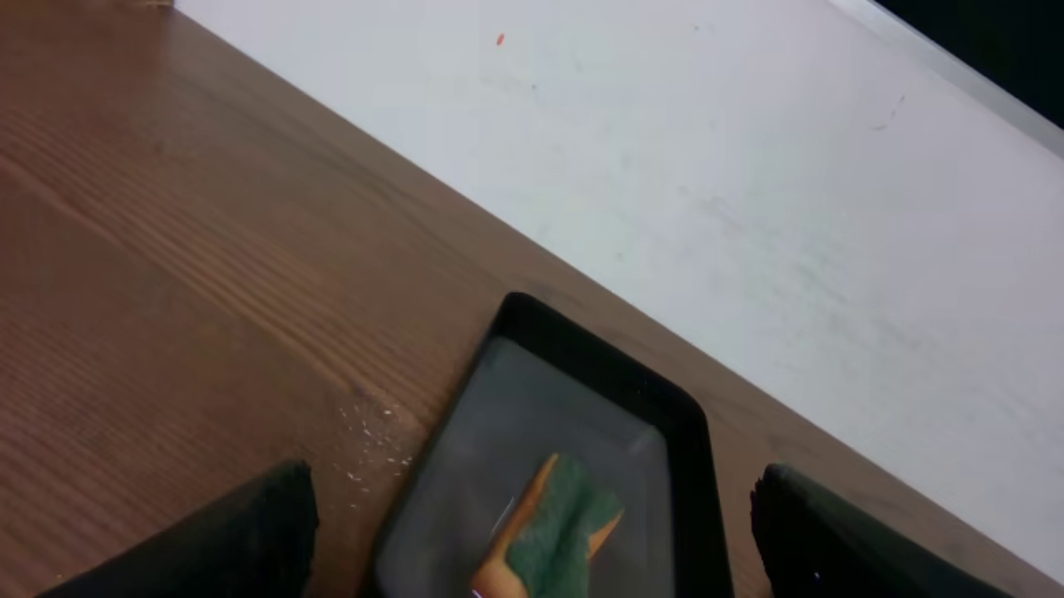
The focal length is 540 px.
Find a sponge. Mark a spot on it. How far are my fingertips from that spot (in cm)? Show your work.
Where the fingertips would meet: pixel (532, 491), depth ≈ 9.5 cm
Sponge: pixel (567, 514), depth ≈ 29.0 cm
Ahead = object depth − fingertip depth = 29.0 − 9.5 = 19.5 cm
Right of the fingertips ≈ 1.7 cm
Down from the fingertips ≈ 8.2 cm
Distance = √(ahead² + right² + down²) = √(19.5² + 1.7² + 8.2²) = 21.2 cm
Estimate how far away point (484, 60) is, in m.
0.556
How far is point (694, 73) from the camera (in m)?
0.522
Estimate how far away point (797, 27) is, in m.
0.492
